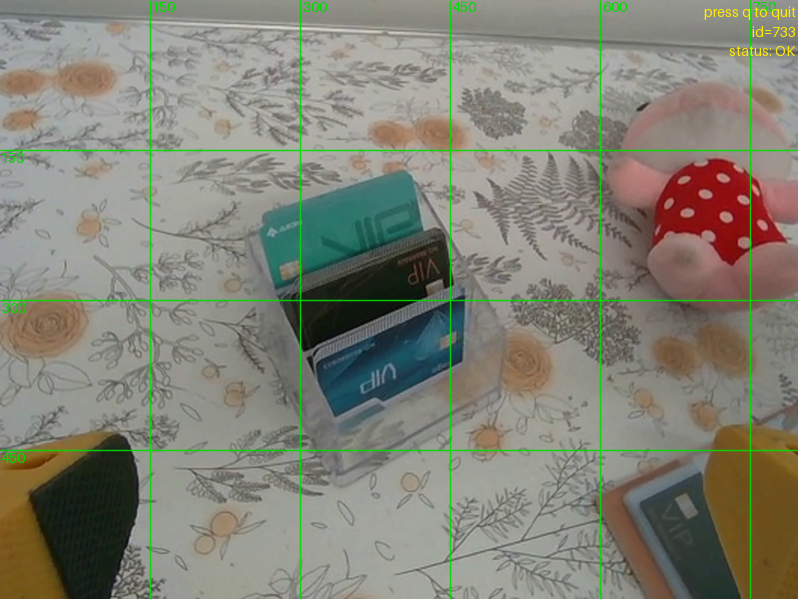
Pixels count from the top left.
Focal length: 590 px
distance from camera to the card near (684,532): 29.7 centimeters
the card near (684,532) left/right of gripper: right
